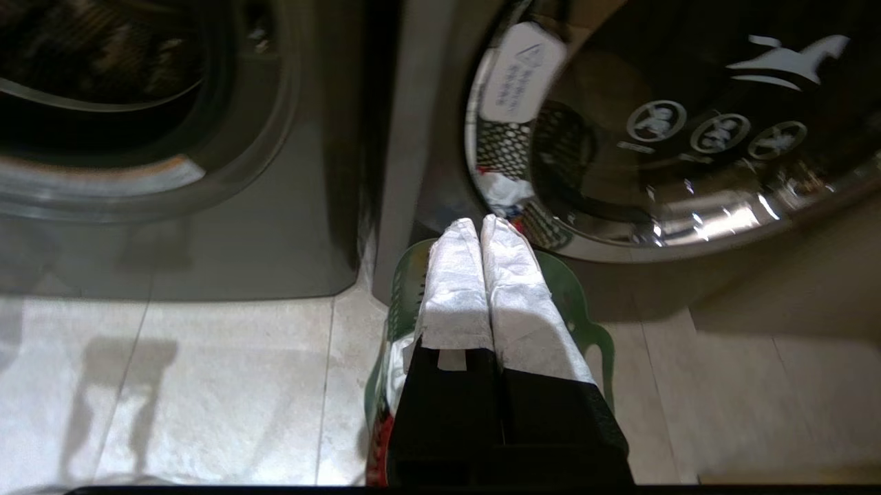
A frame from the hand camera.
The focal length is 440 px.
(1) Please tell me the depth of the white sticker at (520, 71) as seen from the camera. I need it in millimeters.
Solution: ~393 millimeters
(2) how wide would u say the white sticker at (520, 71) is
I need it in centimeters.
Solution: ~5.7 centimeters
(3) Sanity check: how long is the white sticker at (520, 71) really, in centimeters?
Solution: ~9.6 centimeters
